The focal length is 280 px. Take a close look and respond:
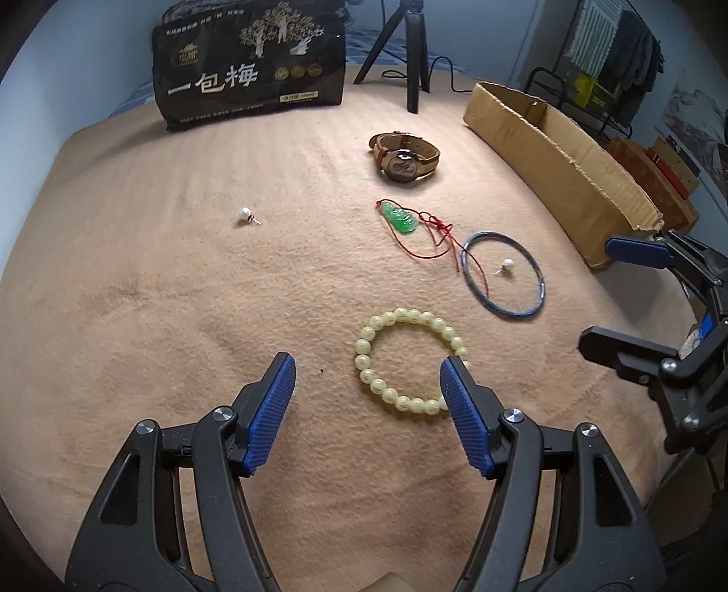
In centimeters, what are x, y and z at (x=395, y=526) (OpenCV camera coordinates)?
(1.5, 11.4, 9.7)

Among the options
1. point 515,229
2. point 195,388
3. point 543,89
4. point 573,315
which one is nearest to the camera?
point 195,388

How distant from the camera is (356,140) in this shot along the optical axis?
0.25 metres

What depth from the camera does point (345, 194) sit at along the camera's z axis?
0.20 metres

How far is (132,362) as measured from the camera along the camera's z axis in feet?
0.39

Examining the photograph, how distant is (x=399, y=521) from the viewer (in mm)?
98

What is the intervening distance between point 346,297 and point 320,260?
3.0 cm

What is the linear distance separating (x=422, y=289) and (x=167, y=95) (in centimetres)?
35.3

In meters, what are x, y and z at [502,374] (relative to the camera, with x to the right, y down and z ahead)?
(0.080, 0.050, 0.142)

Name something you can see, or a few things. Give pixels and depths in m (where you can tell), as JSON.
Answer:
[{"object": "cardboard box", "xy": [559, 164], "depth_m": 0.191}, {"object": "black bag", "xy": [248, 63], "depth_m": 0.226}, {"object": "pale bead bracelet", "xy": [408, 359]}, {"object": "green pendant", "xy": [401, 217], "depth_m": 0.190}, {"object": "blue bangle", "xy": [504, 274]}, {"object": "tripod", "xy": [412, 54], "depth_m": 0.276}]

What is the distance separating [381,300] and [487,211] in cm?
13.2

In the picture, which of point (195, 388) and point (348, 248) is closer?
point (195, 388)

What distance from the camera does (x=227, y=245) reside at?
0.547 feet

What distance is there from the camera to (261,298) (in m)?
0.15

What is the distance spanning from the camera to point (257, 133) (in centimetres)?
24.6

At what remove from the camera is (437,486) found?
109 millimetres

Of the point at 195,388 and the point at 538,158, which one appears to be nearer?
the point at 195,388

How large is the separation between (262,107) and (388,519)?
393mm
